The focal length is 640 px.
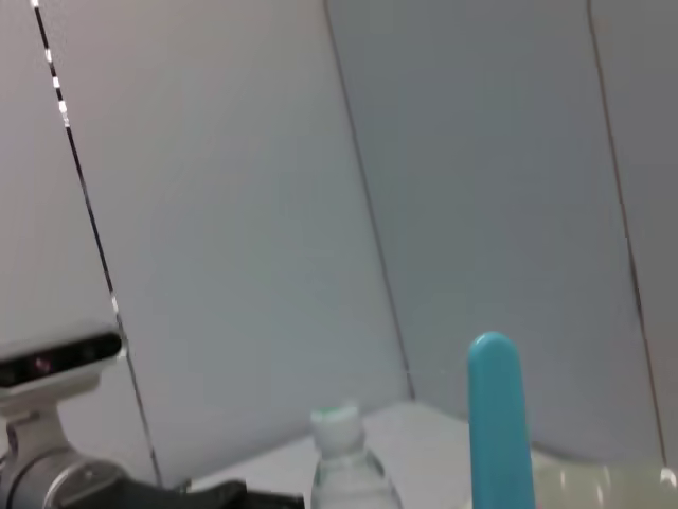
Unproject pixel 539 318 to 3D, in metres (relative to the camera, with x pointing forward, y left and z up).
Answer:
(0.630, -0.189, -0.061)

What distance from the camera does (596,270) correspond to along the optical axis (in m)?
0.553

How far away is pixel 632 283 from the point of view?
52.3cm

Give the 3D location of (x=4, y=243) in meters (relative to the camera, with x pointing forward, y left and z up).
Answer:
(0.745, 0.392, 0.015)

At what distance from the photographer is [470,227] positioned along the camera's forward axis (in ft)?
2.272

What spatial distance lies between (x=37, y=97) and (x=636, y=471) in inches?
28.70

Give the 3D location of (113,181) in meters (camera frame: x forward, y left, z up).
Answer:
(0.787, 0.283, 0.090)

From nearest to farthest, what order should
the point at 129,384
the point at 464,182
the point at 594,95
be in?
the point at 594,95, the point at 464,182, the point at 129,384

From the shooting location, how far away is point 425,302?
813 mm

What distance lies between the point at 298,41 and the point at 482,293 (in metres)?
0.416

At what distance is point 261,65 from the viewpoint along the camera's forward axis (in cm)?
83.8

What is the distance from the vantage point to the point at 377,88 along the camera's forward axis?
2.614ft

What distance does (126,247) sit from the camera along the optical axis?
0.792 m

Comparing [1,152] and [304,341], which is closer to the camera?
[1,152]

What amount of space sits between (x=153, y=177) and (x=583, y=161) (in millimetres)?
510

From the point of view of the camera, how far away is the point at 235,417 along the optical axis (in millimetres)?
837

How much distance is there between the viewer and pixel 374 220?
88.4 cm

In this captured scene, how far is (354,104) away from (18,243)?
1.466 ft

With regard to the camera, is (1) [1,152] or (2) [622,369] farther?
(1) [1,152]

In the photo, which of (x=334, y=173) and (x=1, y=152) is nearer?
(x=1, y=152)

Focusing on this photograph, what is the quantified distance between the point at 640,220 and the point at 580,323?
0.122 metres

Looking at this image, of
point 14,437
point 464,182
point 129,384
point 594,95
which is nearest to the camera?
point 14,437

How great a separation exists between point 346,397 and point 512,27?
52.4 centimetres
